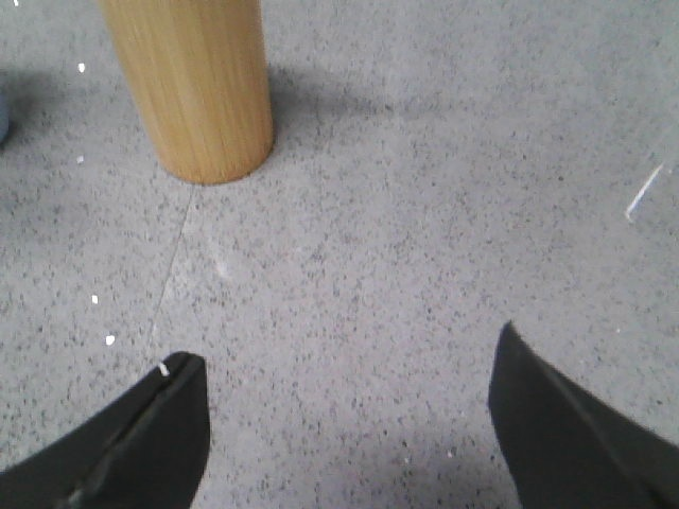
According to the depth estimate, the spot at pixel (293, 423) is 25.9 centimetres from the camera.
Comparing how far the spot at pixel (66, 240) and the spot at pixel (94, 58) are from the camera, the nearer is the spot at pixel (66, 240).
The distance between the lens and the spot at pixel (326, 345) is 28.1 centimetres.
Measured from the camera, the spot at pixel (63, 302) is 29.5 centimetres away.
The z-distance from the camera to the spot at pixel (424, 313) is 29.2 centimetres.
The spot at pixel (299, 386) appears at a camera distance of 27.0 centimetres.
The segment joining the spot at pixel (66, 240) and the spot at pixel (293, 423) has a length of 17.8 centimetres.
